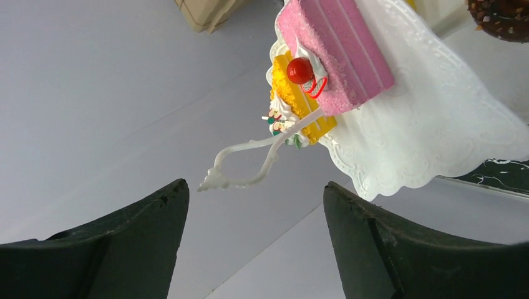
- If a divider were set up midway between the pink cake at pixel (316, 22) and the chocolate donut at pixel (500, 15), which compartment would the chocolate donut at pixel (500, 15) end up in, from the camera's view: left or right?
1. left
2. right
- 2
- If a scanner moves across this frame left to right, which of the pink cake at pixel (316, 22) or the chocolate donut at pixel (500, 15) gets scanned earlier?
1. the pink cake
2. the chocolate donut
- 1
